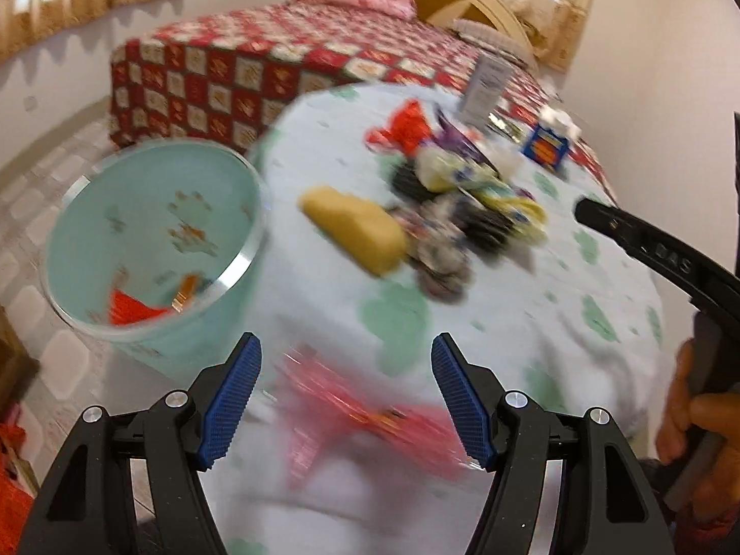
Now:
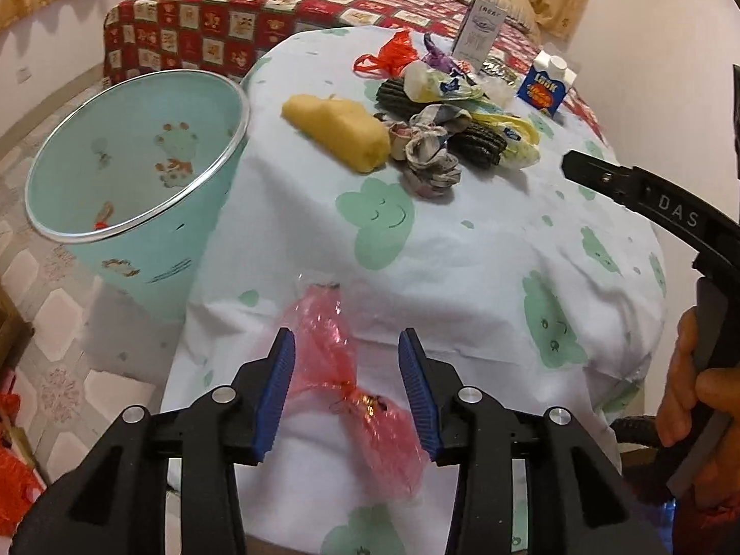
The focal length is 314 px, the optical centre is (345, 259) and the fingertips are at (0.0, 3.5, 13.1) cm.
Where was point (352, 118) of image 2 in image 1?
[371, 222]
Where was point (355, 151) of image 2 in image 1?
[374, 256]
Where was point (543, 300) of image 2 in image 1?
[544, 387]
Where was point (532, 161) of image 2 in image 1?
[537, 241]
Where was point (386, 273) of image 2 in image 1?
[404, 379]
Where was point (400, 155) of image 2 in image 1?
[416, 253]
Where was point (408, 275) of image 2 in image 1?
[424, 379]
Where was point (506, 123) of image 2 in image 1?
[515, 206]
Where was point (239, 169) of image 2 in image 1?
[263, 274]
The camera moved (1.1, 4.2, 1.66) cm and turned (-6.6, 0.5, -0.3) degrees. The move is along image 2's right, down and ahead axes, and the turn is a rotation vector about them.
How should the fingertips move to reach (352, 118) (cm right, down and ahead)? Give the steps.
In image 1: (371, 222)
Lens distortion: too large to triangulate
Estimated depth ~ 18.4 cm
Right of the camera ~ 0.4 cm
Down from the camera ~ -8.9 cm
From the fingertips = (right, down, depth) - fingertips = (0.4, -8.9, 18.4) - (0.0, 3.5, 13.1) = (0.4, -12.4, 5.3) cm
If I closed now, would that point be between the fingertips? no
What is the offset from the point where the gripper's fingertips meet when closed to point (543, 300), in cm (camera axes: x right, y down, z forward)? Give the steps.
In image 1: (544, 387)
Lens distortion: too large to triangulate
Estimated depth ~ 16.3 cm
Right of the camera ~ 12.1 cm
Down from the camera ~ 2.5 cm
From the fingertips = (right, down, depth) - fingertips = (12.1, 2.5, 16.3) - (0.0, 3.5, 13.1) = (12.1, -1.0, 3.2) cm
If I closed now, would that point be between the fingertips? no
